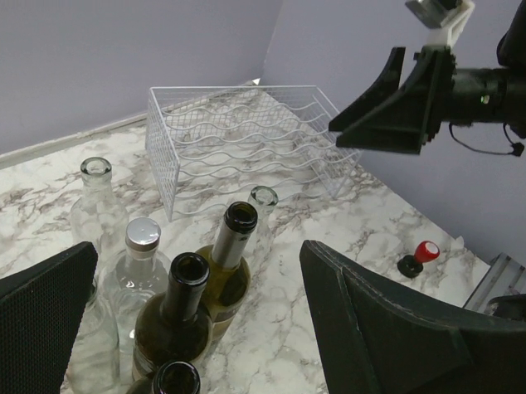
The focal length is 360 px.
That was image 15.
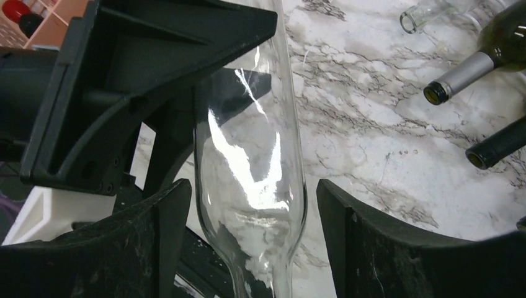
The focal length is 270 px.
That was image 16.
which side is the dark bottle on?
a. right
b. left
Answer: a
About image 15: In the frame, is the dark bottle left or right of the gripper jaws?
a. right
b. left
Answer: b
